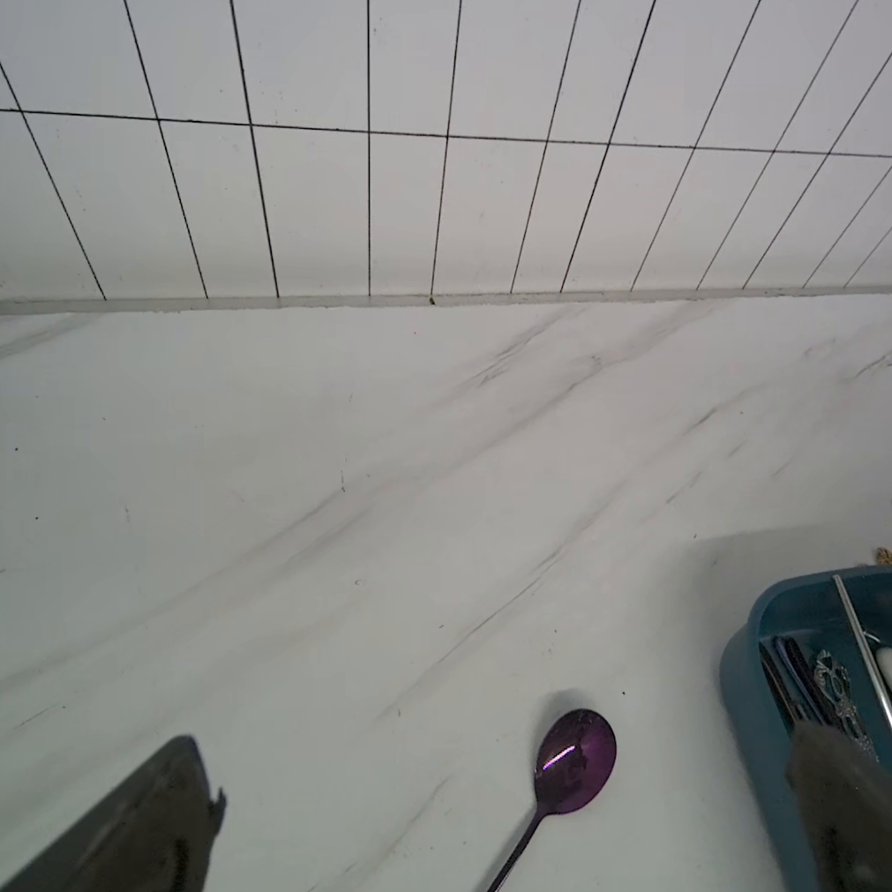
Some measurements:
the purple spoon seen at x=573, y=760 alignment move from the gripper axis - 0.048m right, 0.213m down
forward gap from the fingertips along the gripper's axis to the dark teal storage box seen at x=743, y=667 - 0.178m
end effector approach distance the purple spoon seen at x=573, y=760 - 0.147m
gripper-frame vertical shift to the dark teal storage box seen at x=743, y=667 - 0.182m down
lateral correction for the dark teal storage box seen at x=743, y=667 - right
